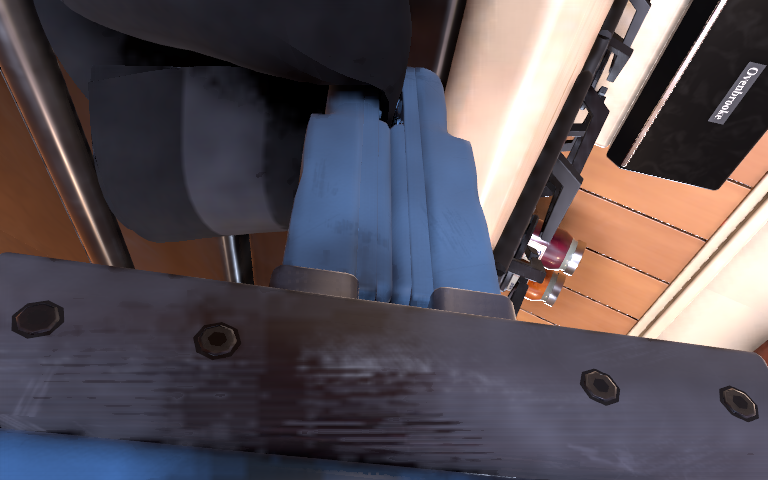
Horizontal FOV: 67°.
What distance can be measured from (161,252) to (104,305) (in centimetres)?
34.2

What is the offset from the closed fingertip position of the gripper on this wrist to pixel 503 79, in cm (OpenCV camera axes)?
(3.8, -1.7, 3.1)

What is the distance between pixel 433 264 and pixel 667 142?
2.665 feet

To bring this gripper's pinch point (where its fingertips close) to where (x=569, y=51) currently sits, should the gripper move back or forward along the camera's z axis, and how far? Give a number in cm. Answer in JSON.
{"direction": "forward", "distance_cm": 2.8}

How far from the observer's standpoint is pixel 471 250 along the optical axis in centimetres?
9.5

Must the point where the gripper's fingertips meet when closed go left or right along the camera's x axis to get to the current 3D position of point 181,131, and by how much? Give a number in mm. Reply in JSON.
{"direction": "left", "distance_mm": 53}

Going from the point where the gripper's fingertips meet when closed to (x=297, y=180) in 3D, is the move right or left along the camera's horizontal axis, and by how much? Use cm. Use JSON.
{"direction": "left", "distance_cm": 2.1}

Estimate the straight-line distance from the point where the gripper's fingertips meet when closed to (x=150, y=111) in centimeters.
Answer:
6.2

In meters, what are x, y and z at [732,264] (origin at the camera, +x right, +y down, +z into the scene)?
(0.615, 0.043, 1.033)

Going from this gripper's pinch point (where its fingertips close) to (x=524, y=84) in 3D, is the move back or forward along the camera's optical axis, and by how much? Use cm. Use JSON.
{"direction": "forward", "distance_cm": 3.0}

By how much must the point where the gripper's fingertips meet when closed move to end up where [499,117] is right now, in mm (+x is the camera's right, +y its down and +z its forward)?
(39, -7, 41)

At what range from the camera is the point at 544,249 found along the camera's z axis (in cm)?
102.6

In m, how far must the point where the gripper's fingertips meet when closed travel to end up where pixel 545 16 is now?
0.06

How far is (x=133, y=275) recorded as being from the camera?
0.215ft

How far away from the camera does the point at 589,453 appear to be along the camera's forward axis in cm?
6.1

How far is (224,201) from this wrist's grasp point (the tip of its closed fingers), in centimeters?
4.8

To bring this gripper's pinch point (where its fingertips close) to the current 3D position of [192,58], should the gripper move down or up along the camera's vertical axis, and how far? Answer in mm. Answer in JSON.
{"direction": "up", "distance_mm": 20}

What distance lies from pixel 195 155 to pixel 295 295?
100mm

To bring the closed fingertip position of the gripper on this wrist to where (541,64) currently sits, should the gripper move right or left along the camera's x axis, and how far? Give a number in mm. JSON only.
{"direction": "right", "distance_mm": 48}

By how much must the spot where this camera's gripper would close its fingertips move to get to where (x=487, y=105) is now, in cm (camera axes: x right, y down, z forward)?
(3.5, -1.1, 4.0)
